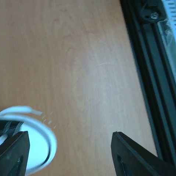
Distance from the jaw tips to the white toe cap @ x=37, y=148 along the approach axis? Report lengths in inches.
3.3 inches

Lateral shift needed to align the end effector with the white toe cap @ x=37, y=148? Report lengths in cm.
Left: 4.9 centimetres

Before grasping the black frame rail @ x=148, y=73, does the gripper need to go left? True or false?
False

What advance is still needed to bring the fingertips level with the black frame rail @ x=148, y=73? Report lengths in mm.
221 millimetres

